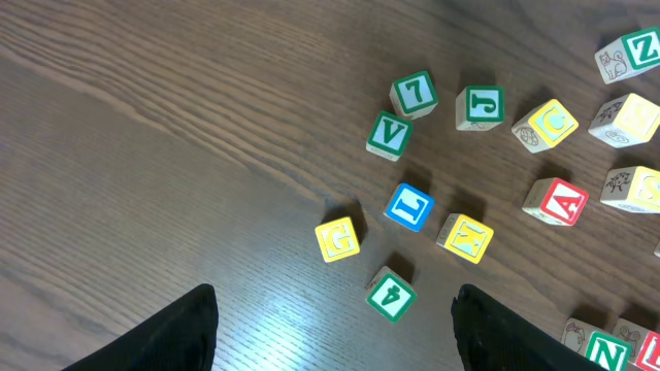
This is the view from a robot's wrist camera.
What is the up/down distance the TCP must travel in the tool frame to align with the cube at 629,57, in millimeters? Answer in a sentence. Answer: The cube at 629,57 is 48 mm up.
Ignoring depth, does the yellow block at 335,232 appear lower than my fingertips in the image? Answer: No.
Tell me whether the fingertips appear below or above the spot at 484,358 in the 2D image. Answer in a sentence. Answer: The fingertips appear above the spot at 484,358 in the 2D image.
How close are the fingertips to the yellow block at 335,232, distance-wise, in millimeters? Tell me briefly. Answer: Roughly 176 mm.
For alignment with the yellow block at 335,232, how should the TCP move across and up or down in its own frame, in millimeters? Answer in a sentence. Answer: Shift 3 mm right and 81 mm down.
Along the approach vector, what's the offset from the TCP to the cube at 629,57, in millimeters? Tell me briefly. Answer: The cube at 629,57: 213 mm.
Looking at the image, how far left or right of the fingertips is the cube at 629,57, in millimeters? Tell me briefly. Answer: About 238 mm right, I think.
